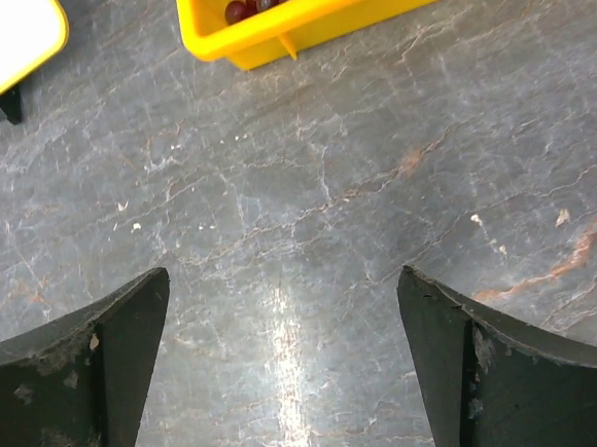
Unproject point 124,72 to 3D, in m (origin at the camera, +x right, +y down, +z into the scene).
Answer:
(-0.159, -0.138, 0.362)

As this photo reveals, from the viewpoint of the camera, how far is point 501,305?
0.818 feet

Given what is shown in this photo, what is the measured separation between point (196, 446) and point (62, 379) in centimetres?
27.6

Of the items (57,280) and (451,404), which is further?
(57,280)

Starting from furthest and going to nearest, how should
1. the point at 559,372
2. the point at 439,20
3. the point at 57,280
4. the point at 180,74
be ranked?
the point at 57,280, the point at 180,74, the point at 439,20, the point at 559,372

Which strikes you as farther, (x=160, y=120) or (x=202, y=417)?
(x=160, y=120)

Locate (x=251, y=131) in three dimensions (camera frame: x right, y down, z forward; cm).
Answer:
(-3.7, -7.2, 31.5)

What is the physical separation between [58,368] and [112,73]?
36.0 centimetres

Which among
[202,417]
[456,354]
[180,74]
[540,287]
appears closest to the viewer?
[456,354]

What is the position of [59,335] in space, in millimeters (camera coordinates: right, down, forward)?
(-51, 24, 83)

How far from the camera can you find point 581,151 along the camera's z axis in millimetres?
243

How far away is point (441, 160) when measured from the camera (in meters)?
0.27

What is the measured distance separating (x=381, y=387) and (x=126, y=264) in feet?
0.76

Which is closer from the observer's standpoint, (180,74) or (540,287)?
(540,287)

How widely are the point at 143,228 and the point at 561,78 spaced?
12.67 inches

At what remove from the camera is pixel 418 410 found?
0.26m

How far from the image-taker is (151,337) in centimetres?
13.0

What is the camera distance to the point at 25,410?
64 mm

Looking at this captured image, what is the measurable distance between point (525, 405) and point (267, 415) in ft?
0.82

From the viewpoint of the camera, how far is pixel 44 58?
1.175 feet

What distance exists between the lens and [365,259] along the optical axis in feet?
0.91

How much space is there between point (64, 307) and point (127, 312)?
308 mm

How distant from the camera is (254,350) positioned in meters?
0.30
